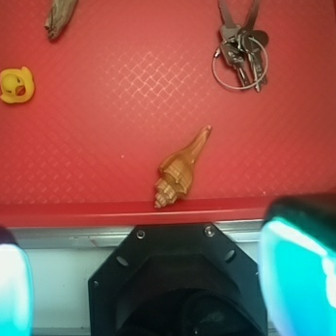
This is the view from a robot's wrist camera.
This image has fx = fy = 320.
width of the duck at x=17, y=84 in scene: 3 cm
